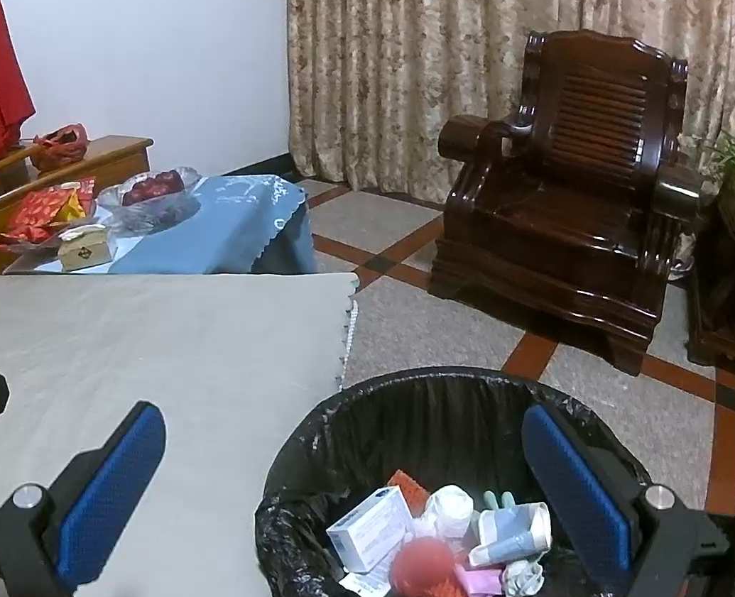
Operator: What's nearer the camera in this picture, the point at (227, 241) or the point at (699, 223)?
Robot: point at (227, 241)
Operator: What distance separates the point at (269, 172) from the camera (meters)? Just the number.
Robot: 2.64
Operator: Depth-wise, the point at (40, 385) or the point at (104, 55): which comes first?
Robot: point at (40, 385)
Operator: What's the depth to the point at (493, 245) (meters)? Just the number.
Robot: 1.33
